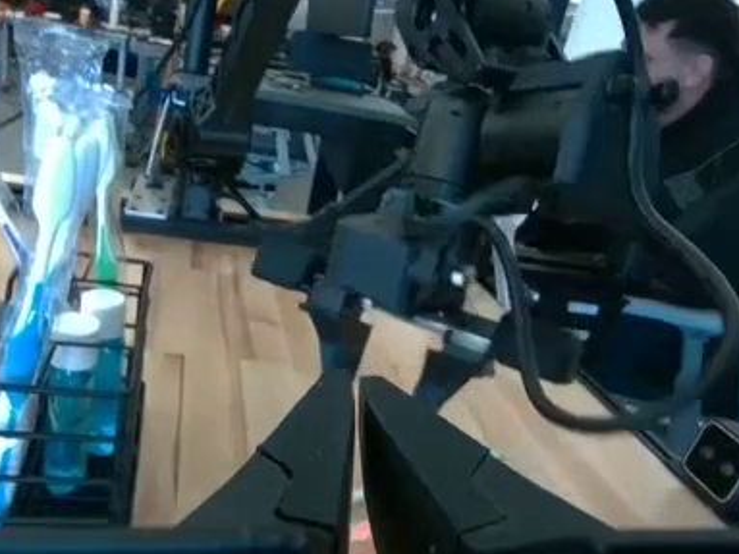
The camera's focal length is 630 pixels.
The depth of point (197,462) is 35 cm.
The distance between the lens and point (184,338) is 48 cm.
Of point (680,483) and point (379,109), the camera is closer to point (680,483).
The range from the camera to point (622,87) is 29 cm.
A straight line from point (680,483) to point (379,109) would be 77 cm long.
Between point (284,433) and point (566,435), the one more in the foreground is point (284,433).
